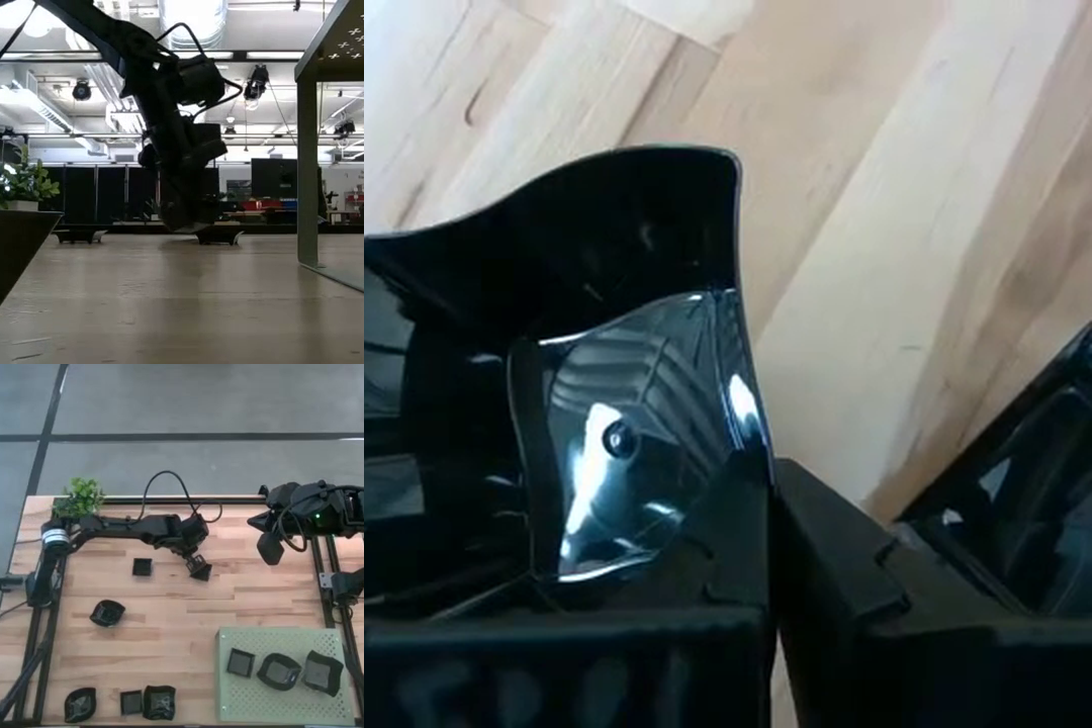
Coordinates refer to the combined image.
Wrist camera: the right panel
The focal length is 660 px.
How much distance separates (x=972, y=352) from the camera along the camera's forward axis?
15.7 cm

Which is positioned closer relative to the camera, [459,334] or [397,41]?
[459,334]

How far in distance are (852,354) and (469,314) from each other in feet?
0.284

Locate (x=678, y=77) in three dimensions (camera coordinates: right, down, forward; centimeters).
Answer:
(-1.3, -7.3, 16.7)

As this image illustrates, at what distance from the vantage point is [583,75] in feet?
0.549

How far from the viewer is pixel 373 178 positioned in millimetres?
165

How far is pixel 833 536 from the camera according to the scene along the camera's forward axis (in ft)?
0.250

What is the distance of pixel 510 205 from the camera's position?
0.116 m

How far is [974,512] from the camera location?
0.467ft

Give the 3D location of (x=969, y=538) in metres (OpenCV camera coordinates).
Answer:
(0.052, 0.038, 0.142)

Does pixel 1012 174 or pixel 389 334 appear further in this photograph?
pixel 1012 174

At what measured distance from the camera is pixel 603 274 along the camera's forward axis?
128 mm

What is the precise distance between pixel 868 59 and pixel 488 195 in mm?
102

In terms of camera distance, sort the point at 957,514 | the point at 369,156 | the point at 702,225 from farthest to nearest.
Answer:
the point at 369,156
the point at 957,514
the point at 702,225

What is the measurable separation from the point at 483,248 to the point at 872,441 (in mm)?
95

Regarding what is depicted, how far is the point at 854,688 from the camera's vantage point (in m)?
0.063

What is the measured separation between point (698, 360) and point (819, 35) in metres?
0.096
